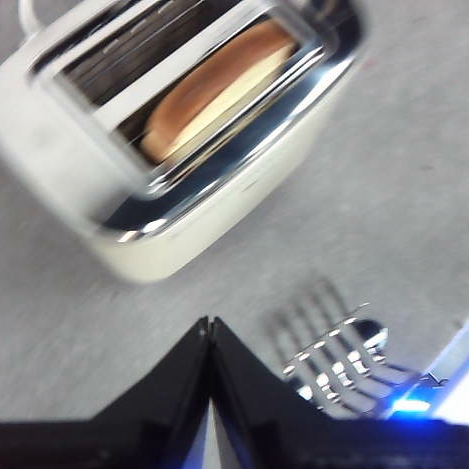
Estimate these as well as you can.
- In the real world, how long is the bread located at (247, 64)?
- Approximately 10.8 cm.
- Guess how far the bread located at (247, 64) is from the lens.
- Approximately 25.4 cm.
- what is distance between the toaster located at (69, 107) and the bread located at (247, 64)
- Approximately 11.1 cm.
